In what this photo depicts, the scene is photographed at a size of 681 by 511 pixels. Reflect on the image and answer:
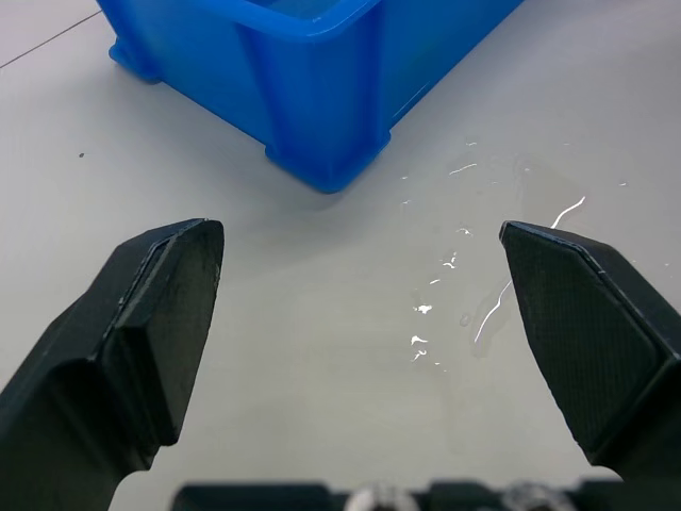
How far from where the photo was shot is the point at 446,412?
0.486 feet

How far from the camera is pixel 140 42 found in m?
0.258

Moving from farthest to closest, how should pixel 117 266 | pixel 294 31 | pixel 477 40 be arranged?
pixel 477 40 > pixel 294 31 > pixel 117 266

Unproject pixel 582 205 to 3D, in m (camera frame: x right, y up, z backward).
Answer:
(0.121, 0.026, -0.201)

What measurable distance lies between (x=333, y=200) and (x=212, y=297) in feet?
0.433

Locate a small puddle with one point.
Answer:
[501,309]

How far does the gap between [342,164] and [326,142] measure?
0.021m

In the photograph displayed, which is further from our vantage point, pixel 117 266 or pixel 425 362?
pixel 425 362

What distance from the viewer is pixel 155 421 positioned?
0.216ft

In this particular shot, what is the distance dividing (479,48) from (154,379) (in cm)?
29.2

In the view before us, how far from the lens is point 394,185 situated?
0.218 meters

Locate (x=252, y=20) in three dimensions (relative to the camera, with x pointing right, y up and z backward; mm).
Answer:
(-30, 85, -147)

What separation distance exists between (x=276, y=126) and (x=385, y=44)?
63 millimetres

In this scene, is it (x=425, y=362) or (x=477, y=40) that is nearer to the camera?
(x=425, y=362)

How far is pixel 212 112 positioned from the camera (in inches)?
10.25

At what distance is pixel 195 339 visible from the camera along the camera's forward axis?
7.8 centimetres

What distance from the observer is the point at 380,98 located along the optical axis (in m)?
0.191

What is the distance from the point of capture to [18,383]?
0.173 feet
